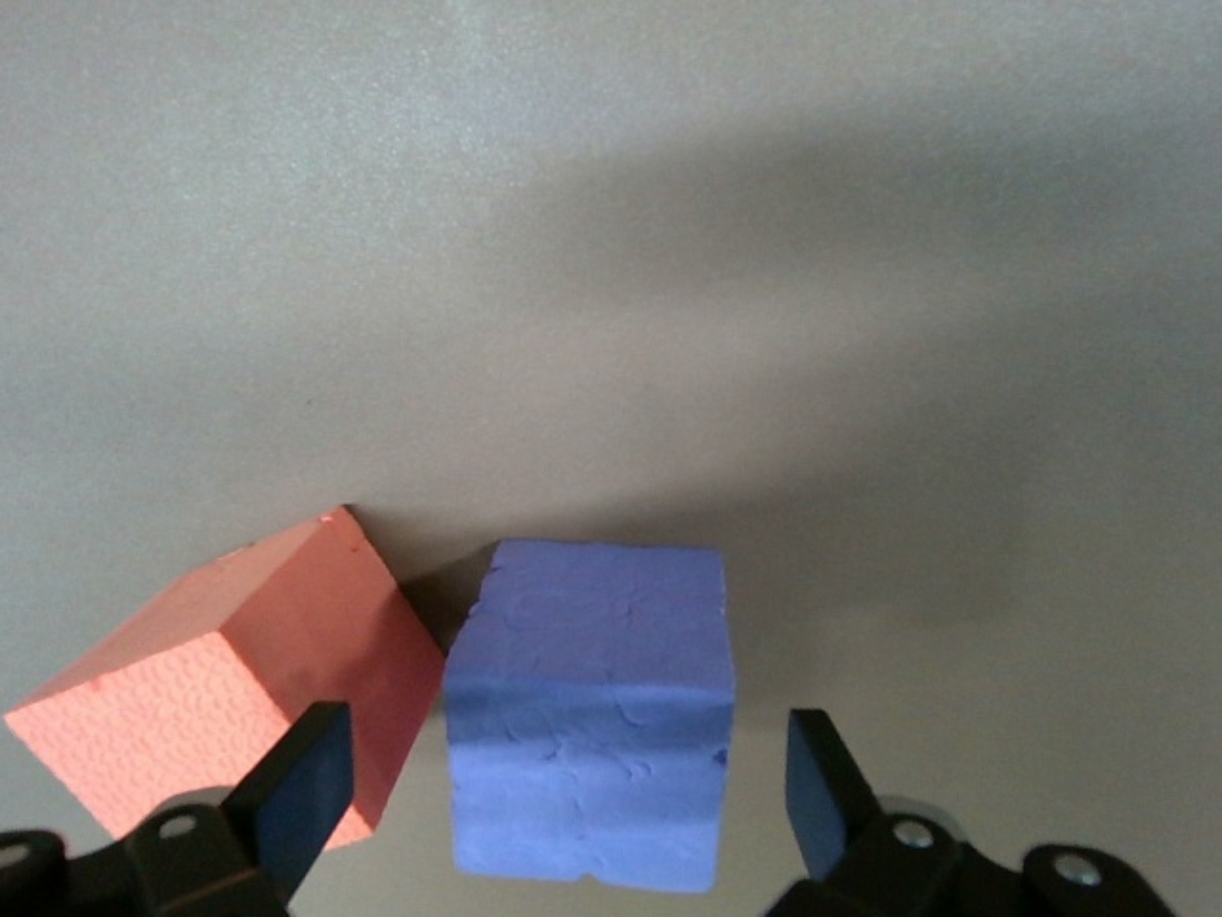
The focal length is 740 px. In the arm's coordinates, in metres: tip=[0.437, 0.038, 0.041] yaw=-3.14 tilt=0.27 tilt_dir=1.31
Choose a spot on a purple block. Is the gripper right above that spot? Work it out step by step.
Purple block: at (594, 711)
Where the gripper would land: (570, 746)
Offset right in the picture ≈ 0.006 m
Offset up in the picture ≈ 0.016 m
Picture right, in the arm's axes = (cos(yaw), sin(yaw)) = (cos(-3.14), sin(-3.14)) = (-1.000, -0.002)
Picture up, in the arm's axes = (-sin(yaw), cos(yaw)) = (0.002, -1.000)
Move = offset right · picture right + offset up · picture up = 0.006 · (-1.000, -0.002) + 0.016 · (0.002, -1.000) = (-0.006, -0.016) m
New position = tip + move = (0.437, 0.038) + (-0.006, -0.016) = (0.431, 0.022) m
Length of the move = √((-0.006)² + (-0.016)²) = 0.017 m
Lined up (within 0.02 m)? 0.017 < 0.02, so yes
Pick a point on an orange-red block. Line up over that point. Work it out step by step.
Orange-red block: at (239, 698)
Where the gripper would land: (570, 746)
Offset right in the picture ≈ -0.066 m
Offset up in the picture ≈ 0.020 m
Picture right, in the arm's axes = (cos(yaw), sin(yaw)) = (cos(-3.14), sin(-3.14)) = (-1.000, -0.002)
Picture up, in the arm's axes = (-sin(yaw), cos(yaw)) = (0.002, -1.000)
Move = offset right · picture right + offset up · picture up = -0.066 · (-1.000, -0.002) + 0.020 · (0.002, -1.000) = (0.066, -0.020) m
New position = tip + move = (0.437, 0.038) + (0.066, -0.020) = (0.503, 0.018) m
Length of the move = √(0.066² + (-0.020)²) = 0.069 m
Lined up to begin with (within 0.02 m)? 0.069 ≥ 0.02, so no
